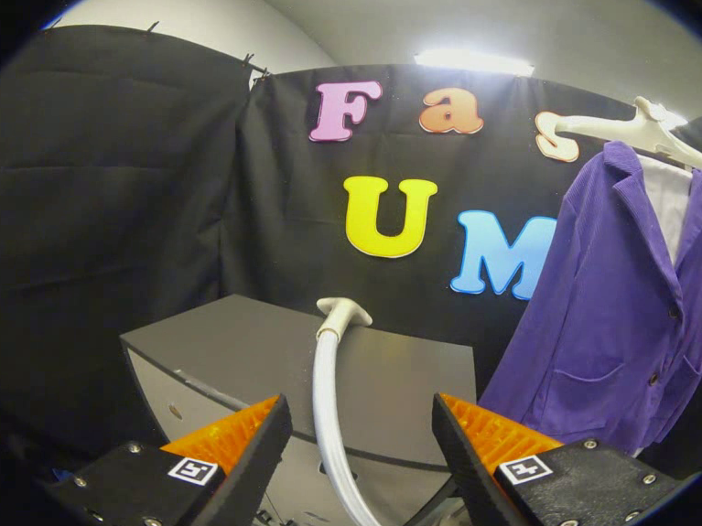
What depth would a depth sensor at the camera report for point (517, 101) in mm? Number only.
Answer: 791
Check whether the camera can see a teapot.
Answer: No
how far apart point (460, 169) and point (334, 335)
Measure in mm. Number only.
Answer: 780
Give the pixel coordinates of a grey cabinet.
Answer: (243, 348)
